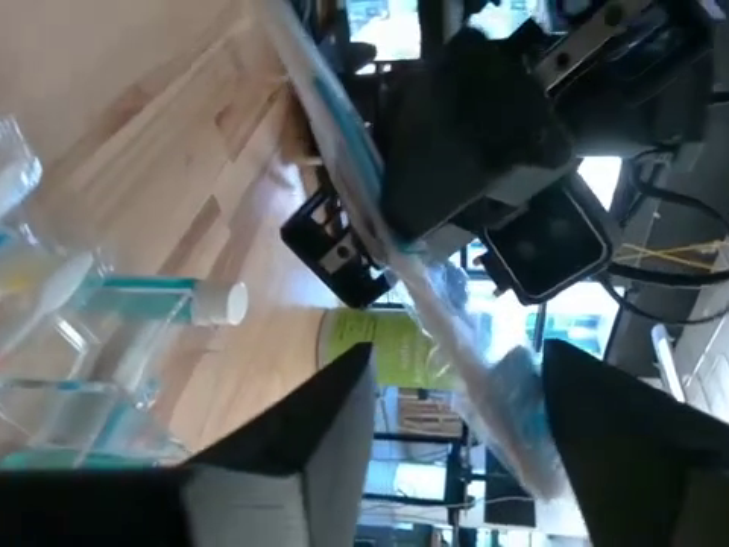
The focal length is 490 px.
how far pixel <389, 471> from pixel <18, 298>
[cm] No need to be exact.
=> 381 cm
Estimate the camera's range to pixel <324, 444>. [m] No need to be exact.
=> 0.07 m
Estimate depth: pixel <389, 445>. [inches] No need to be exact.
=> 150 in
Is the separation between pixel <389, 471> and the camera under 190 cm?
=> nope
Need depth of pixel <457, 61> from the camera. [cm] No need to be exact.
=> 15 cm
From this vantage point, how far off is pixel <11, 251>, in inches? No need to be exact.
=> 9 in
